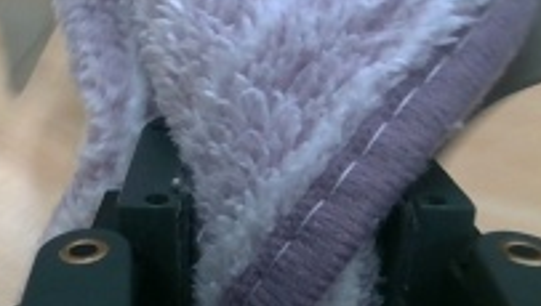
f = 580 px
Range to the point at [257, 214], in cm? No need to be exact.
8 cm.
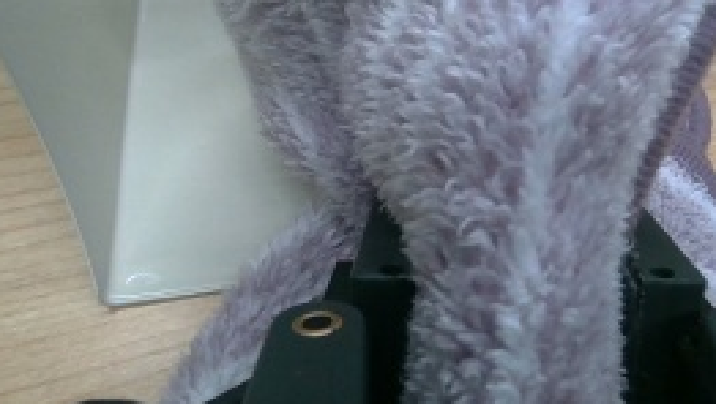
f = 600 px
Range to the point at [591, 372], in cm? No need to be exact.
6 cm.
